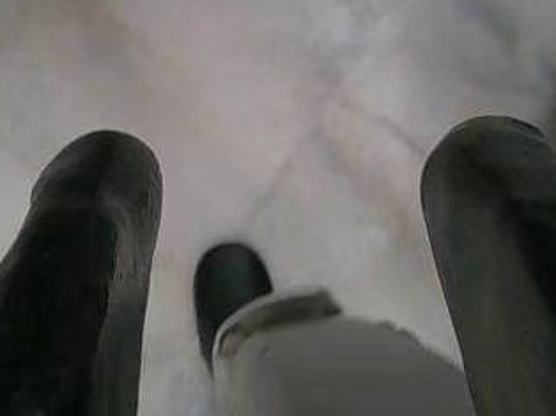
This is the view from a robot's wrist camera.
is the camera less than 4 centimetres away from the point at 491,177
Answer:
no
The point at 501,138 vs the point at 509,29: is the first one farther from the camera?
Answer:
no
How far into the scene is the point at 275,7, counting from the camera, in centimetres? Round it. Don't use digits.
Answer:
sixty centimetres
